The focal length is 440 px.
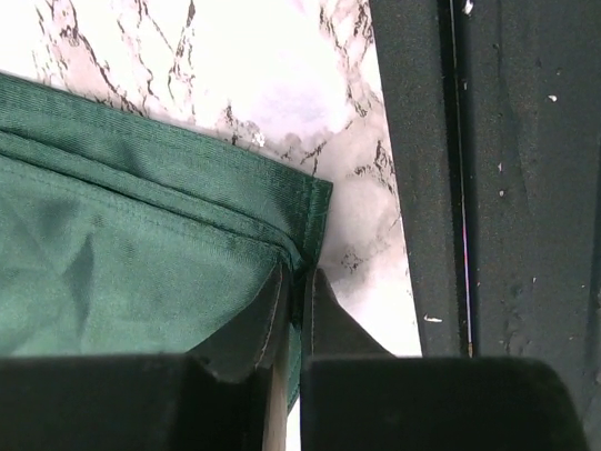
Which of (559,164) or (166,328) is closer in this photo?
(559,164)

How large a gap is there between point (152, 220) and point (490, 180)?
110mm

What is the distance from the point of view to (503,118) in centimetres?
12.7

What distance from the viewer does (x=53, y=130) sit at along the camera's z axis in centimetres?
13.9

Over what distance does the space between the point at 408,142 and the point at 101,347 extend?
136mm

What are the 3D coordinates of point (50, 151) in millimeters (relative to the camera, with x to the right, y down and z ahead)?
(-80, -24, 142)

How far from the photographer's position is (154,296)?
6.19 inches

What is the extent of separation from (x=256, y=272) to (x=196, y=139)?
4.7cm

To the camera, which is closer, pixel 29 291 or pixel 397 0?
pixel 397 0

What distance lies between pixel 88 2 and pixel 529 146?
135 mm

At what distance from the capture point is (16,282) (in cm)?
16.2

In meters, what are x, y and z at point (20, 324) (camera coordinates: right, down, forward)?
(-0.106, 0.038, 0.169)

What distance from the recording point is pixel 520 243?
0.466 ft

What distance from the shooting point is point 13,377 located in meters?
0.03

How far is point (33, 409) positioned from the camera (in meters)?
0.03

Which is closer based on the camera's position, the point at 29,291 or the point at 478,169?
the point at 478,169

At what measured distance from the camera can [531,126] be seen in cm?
12.7
